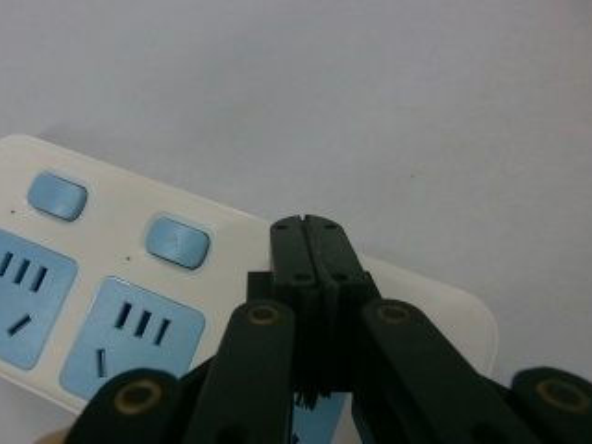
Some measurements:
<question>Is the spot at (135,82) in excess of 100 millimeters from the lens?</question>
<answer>Yep</answer>
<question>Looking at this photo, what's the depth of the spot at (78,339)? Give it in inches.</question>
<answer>4.4</answer>
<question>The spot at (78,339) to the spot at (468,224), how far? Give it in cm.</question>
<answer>13.3</answer>
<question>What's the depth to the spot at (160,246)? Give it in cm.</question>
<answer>11.6</answer>
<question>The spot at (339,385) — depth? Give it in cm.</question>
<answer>8.0</answer>
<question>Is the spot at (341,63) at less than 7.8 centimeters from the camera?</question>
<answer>Nope</answer>
